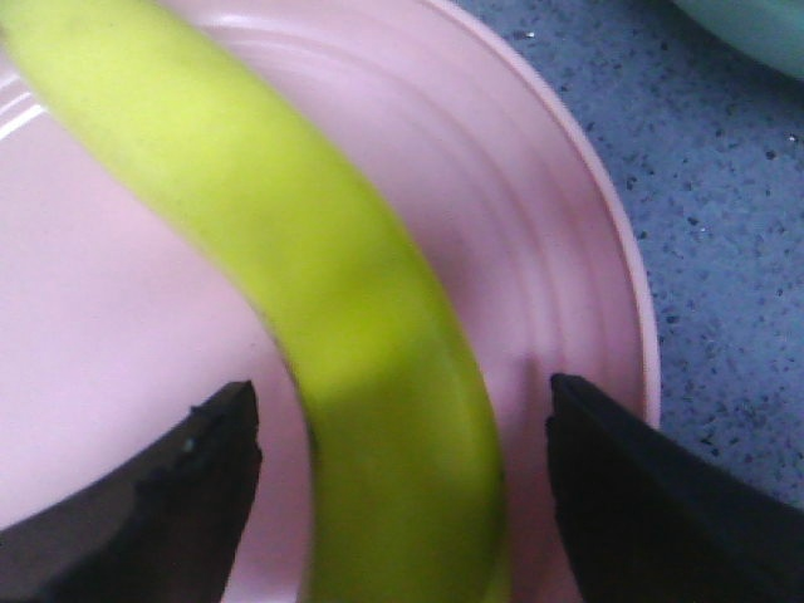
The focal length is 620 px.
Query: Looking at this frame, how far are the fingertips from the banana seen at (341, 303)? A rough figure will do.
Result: Distance is 0.03 m.
